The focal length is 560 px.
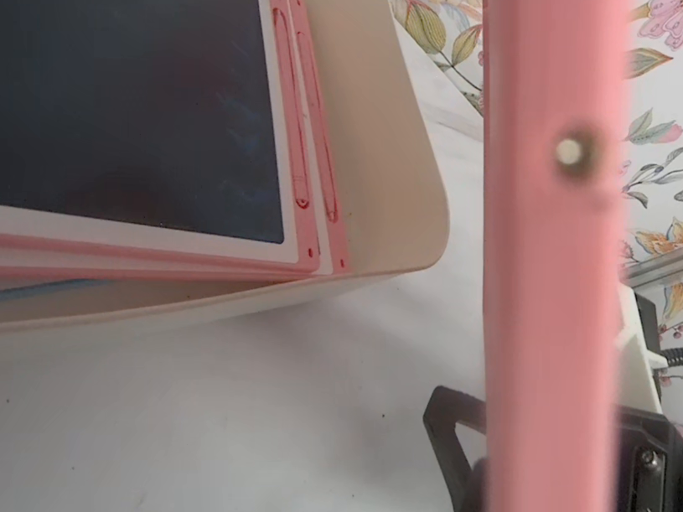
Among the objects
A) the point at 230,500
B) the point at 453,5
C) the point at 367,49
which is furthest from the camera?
the point at 453,5

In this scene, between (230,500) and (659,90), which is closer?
(230,500)

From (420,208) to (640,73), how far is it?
16.69 inches

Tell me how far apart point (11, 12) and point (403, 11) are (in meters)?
0.407

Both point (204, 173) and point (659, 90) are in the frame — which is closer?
point (204, 173)

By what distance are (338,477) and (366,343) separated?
0.245 ft

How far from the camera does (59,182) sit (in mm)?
239

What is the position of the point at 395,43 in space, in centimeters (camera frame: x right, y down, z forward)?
(3.4, -12.8, 35.7)

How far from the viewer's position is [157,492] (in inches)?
10.34

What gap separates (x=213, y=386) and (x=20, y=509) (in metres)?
0.076

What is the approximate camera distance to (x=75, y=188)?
24.3 centimetres

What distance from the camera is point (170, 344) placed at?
11.12 inches

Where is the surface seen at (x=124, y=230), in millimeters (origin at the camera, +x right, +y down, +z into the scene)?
(-77, -11, 250)

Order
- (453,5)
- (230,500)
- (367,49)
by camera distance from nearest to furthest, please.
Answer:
1. (230,500)
2. (367,49)
3. (453,5)

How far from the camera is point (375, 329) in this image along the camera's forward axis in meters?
0.383

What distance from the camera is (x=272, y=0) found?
35.7 centimetres

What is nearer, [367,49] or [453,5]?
[367,49]

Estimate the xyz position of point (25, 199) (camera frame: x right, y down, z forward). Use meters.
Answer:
(-0.100, -0.020, 0.230)

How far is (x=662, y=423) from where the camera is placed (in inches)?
7.91

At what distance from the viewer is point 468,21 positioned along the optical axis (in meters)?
0.574

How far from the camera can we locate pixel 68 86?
0.834ft

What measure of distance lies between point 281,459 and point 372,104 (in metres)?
0.198
